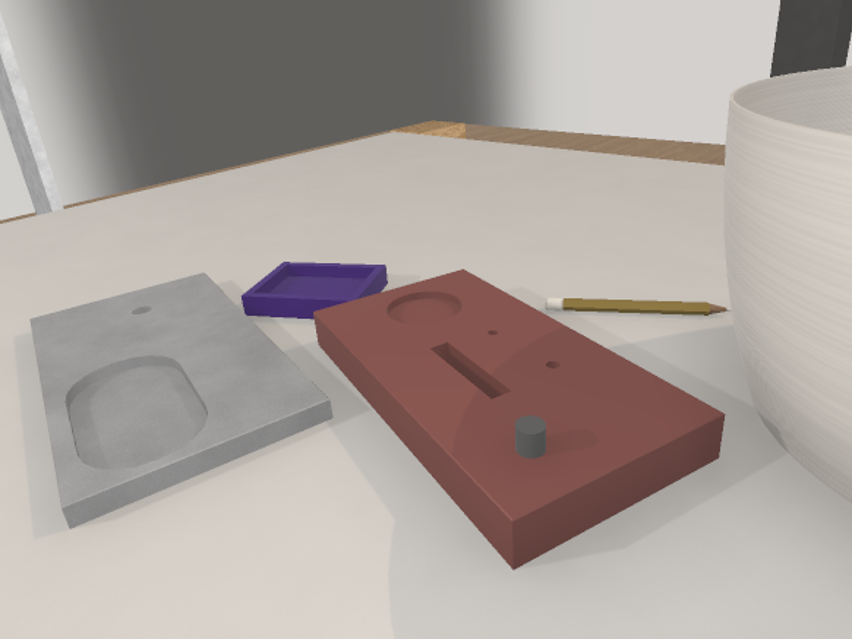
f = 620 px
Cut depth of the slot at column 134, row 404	0.6cm
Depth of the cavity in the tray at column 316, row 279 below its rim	0.8cm
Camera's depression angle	27 degrees
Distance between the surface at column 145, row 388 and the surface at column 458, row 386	15.6cm
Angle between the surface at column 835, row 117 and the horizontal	86 degrees
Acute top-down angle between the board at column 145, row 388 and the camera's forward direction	31 degrees
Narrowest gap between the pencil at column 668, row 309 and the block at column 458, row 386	2.7cm
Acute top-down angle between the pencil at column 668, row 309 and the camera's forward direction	74 degrees
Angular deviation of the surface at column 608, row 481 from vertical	1 degree
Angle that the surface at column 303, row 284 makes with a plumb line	89 degrees
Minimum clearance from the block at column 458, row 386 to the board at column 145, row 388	1.8cm
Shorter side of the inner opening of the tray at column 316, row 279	4.5cm
